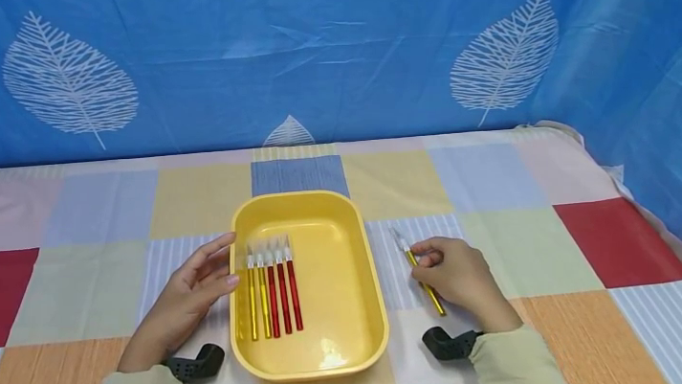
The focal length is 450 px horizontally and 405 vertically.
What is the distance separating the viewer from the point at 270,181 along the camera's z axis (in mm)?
690

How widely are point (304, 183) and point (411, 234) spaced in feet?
0.590

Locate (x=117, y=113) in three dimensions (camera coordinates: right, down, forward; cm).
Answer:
(-32.7, -12.7, 62.0)

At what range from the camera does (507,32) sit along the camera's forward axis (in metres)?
0.622

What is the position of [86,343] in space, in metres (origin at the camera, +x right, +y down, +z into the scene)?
(-0.292, 0.193, 0.512)

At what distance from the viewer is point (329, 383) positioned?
1.661ft

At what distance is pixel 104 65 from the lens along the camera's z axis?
1.788 ft

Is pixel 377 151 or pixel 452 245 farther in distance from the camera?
pixel 377 151

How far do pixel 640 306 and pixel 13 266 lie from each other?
2.577 feet

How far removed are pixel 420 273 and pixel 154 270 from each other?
335 millimetres

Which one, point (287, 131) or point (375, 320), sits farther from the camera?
point (287, 131)

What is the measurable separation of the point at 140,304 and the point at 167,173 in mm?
232

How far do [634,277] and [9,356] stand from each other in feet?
2.482

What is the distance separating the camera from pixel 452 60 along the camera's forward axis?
2.144 feet

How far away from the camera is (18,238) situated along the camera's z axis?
1.910 feet

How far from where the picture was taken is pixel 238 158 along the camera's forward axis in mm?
711

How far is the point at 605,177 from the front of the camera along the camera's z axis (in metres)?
0.718

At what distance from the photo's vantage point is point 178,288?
503mm

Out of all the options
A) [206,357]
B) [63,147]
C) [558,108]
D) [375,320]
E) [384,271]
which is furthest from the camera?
[558,108]

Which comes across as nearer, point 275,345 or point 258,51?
point 275,345

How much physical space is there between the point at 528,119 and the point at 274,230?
49.9 centimetres

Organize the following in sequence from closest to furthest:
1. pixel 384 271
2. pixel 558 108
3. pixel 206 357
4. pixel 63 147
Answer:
1. pixel 206 357
2. pixel 384 271
3. pixel 63 147
4. pixel 558 108

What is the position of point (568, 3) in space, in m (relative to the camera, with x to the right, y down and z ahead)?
(0.307, -0.285, 0.612)
